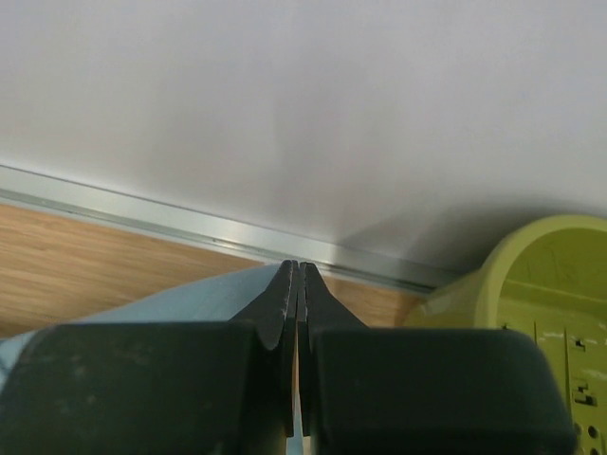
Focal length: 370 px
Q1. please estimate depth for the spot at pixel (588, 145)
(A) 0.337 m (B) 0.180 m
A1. B

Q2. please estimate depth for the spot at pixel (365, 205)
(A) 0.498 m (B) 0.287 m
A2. B

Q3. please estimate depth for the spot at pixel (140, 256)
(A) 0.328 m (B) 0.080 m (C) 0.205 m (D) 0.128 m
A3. A

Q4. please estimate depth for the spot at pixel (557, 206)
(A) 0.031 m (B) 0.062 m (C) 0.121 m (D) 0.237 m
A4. D

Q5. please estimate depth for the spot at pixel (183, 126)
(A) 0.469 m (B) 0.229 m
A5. B

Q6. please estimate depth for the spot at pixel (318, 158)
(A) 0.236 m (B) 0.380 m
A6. A

